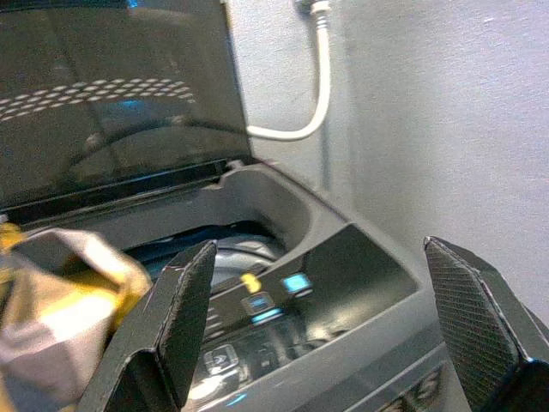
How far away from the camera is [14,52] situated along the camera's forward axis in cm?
42.9

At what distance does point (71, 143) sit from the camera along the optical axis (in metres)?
0.484

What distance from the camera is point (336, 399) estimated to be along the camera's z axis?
234 mm

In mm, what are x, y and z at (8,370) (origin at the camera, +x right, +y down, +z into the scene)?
(-138, 86, 178)

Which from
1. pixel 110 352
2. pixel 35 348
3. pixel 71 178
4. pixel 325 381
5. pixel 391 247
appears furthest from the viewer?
pixel 71 178

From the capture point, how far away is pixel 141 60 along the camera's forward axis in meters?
0.491

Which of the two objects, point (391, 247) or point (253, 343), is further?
point (391, 247)

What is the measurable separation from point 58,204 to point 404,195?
66.8 cm

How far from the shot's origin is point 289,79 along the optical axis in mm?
782

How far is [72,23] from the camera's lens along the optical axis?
44.7cm

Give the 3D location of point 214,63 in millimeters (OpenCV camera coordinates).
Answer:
(-95, -216, 531)

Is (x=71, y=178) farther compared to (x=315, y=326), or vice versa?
(x=71, y=178)

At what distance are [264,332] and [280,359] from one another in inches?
0.92

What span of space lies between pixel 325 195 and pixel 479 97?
35.5cm

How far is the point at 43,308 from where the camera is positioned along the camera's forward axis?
21.2 centimetres

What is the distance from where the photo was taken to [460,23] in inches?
22.73

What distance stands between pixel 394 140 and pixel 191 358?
77.2 cm

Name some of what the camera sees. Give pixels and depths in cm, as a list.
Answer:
- white hose (323,86): 71.4 cm
- control panel (274,300): 27.7 cm
